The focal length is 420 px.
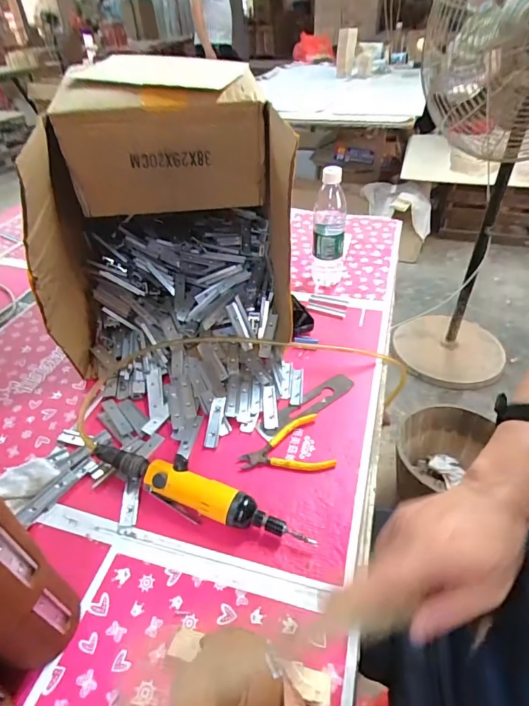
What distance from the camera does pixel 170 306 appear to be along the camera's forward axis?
0.735 m

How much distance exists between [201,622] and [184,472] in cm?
15.6

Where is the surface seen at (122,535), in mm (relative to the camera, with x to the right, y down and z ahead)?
(-166, 214, 489)

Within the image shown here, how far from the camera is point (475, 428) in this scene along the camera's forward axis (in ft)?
3.704

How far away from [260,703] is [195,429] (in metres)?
0.351

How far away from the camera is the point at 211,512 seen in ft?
1.571

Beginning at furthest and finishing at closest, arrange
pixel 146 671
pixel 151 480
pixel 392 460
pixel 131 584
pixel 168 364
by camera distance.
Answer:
pixel 392 460 > pixel 168 364 > pixel 151 480 > pixel 131 584 > pixel 146 671

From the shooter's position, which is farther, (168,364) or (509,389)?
(509,389)

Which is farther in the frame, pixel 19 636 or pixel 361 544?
pixel 361 544

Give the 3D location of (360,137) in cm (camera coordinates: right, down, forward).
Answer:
(49.5, -110.6, 214.1)

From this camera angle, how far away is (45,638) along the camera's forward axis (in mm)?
380

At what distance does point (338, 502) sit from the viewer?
1.651ft

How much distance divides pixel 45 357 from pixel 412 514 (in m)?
0.636

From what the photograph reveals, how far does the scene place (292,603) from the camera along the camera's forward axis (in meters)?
0.426

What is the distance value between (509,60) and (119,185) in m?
0.915

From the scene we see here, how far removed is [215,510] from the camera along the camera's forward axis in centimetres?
48.0

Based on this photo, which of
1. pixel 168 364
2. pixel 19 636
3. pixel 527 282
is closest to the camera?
pixel 19 636

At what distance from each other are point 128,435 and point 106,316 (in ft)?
0.743

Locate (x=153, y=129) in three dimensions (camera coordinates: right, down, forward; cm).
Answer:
(-14.9, -30.0, 56.0)

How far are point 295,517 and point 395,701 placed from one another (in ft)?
0.620

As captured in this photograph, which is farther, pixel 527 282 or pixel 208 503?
pixel 527 282

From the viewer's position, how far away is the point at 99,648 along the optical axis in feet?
1.338

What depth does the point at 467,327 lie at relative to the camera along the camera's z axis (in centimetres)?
166.0
